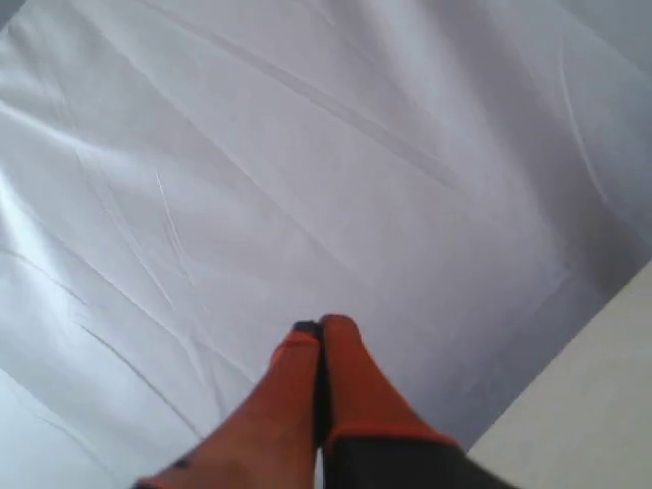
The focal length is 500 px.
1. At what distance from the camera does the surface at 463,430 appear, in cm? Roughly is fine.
81
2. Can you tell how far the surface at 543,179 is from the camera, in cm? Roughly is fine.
76
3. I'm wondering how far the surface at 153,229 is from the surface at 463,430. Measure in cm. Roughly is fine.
60
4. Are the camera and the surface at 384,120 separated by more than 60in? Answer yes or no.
No
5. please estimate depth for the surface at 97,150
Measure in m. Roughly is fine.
0.84
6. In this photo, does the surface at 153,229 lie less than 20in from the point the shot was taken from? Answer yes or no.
No
